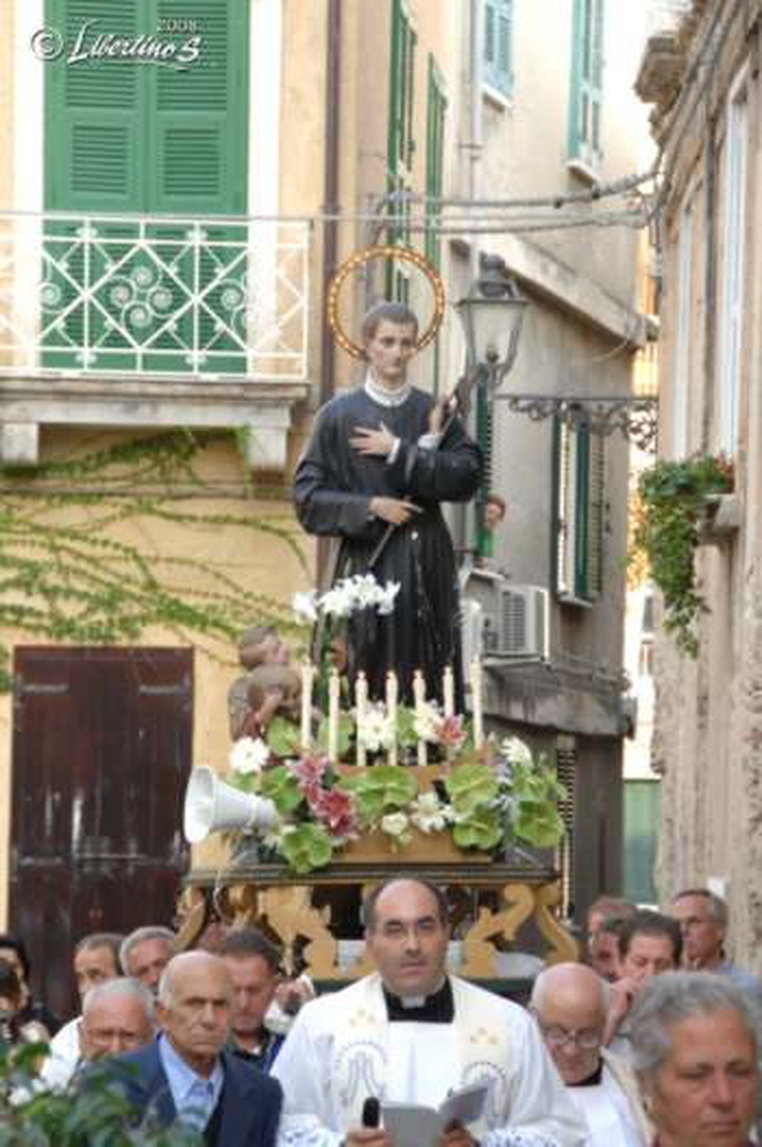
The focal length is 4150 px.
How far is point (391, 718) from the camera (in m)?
14.535
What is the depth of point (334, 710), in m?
14.414
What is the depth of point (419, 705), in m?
14.656
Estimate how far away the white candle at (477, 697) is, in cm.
1440.6
